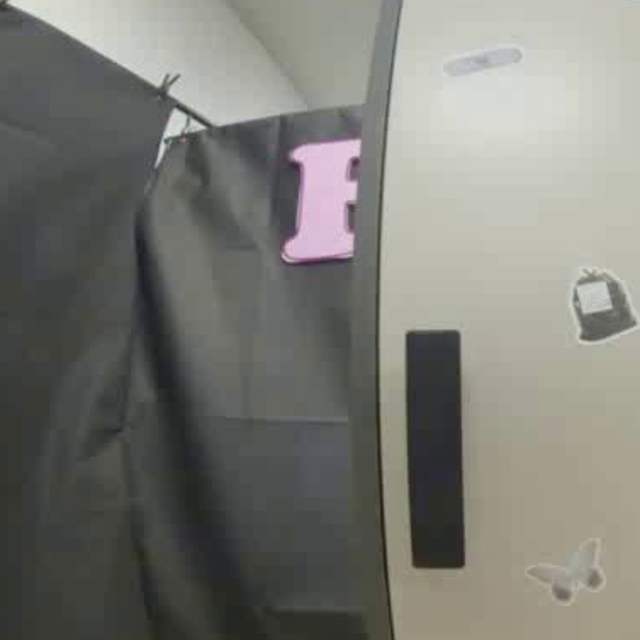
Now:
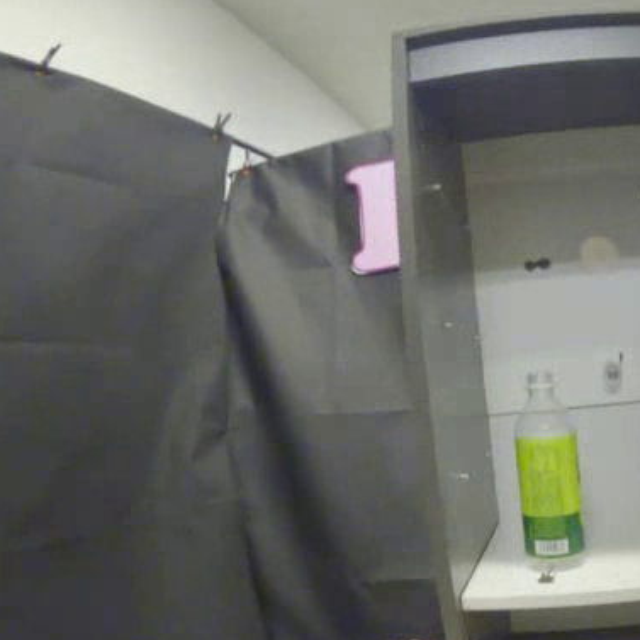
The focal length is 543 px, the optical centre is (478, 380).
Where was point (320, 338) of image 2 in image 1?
[236, 330]
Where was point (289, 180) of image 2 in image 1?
[227, 152]
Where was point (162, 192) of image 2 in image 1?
[88, 151]
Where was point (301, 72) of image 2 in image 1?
[258, 40]
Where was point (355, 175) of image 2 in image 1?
[300, 153]
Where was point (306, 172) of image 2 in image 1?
[247, 145]
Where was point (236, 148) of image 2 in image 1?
[177, 112]
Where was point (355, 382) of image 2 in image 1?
[271, 384]
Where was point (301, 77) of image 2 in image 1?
[257, 45]
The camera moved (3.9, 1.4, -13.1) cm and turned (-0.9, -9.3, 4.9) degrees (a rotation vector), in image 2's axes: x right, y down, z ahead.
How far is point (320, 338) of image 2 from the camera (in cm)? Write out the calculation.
In image 1: (236, 330)
Lens distortion: too large to triangulate
Depth: about 119.0 cm
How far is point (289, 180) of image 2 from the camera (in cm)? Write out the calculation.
In image 1: (227, 152)
Lens distortion: too large to triangulate
Depth: about 127.0 cm
